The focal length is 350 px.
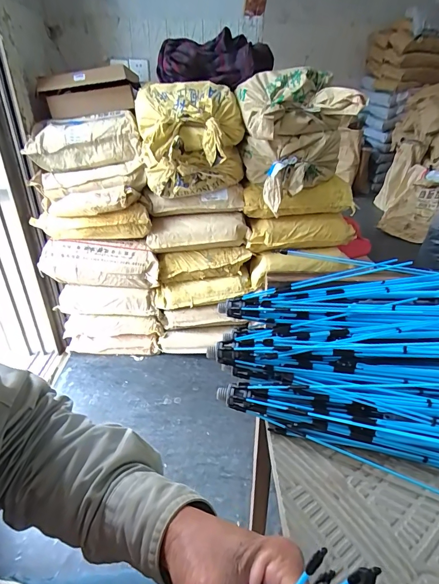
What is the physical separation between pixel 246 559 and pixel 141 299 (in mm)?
1330

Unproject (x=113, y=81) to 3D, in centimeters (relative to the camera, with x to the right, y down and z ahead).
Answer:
(-36.3, -72.0, 118.5)

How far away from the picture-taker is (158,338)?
1541 millimetres

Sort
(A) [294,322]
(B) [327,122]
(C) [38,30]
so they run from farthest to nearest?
1. (C) [38,30]
2. (B) [327,122]
3. (A) [294,322]

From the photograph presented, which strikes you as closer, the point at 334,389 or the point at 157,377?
the point at 334,389

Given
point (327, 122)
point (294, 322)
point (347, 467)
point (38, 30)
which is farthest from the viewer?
point (38, 30)

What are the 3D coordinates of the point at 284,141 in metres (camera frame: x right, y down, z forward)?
(0.227, -0.527, 1.212)

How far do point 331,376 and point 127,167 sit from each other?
1.135m

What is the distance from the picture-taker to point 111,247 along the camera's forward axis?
1.365 meters

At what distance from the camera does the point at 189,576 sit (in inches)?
7.28

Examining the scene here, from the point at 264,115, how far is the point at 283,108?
0.068 meters

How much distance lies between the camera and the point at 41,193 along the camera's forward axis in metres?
1.257

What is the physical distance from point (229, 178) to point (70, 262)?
2.245 feet

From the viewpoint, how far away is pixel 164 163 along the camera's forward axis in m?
1.193

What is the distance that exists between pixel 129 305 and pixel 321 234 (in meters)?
0.843

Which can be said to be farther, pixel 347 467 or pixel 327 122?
pixel 327 122

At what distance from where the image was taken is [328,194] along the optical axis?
1315 mm

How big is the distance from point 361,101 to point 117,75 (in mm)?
821

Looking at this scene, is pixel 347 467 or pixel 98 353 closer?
pixel 347 467

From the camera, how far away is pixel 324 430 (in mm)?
349

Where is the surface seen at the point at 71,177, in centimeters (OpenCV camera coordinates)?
(-53.5, -41.4, 125.6)

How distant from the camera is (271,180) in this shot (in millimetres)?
1180

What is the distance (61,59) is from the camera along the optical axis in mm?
1381
